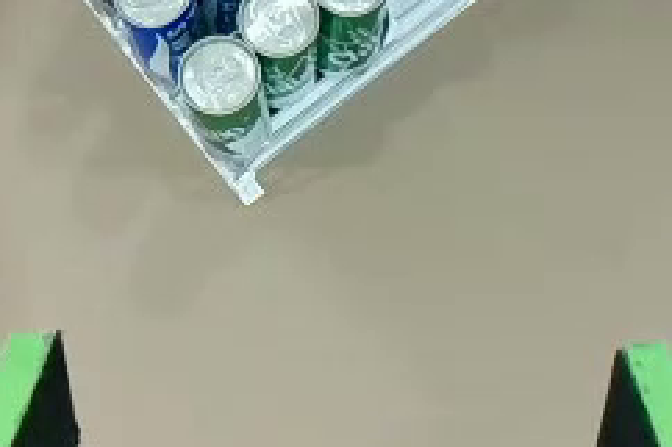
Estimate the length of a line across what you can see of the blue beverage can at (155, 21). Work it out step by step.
Physical span ≈ 5.0 cm
Edge pixels: (128, 35), (195, 1)
Span in pixels = √((195 − 128)² + (35 − 1)²) = 75 px
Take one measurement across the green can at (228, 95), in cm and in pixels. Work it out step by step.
Physical span ≈ 5.0 cm
Edge pixels: (181, 95), (262, 95)
Span in pixels = 262 − 181 = 81 px
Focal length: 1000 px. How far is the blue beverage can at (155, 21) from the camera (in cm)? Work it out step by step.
Depth = focal length × physical span / span in pixels = 1000 × 5.0 / 75 = 66.7 cm
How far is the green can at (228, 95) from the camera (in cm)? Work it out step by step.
Depth = focal length × physical span / span in pixels = 1000 × 5.0 / 81 = 61.7 cm
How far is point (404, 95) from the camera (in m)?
0.758
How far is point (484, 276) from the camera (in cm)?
71.6
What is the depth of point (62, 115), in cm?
75.7
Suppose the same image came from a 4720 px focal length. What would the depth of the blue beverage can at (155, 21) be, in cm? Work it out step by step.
Depth = focal length × physical span / span in pixels = 4720 × 5.0 / 75 = 314.7 cm
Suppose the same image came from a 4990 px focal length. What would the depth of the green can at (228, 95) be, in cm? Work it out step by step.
Depth = focal length × physical span / span in pixels = 4990 × 5.0 / 81 = 308.0 cm
